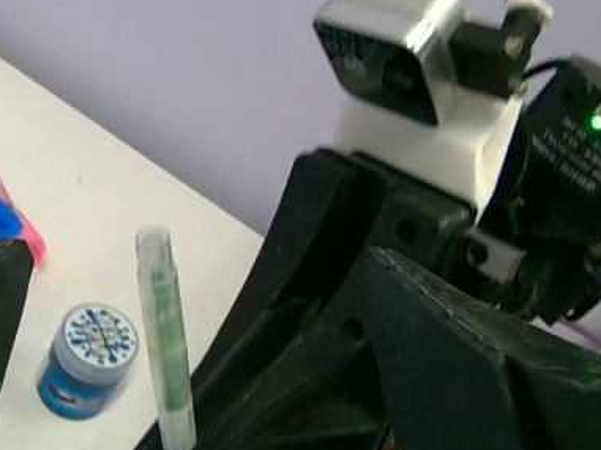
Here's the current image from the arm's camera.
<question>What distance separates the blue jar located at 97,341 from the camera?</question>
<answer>47 centimetres.</answer>
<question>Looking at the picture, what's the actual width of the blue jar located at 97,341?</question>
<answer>6 centimetres.</answer>
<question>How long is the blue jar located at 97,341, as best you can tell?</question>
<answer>9 centimetres.</answer>
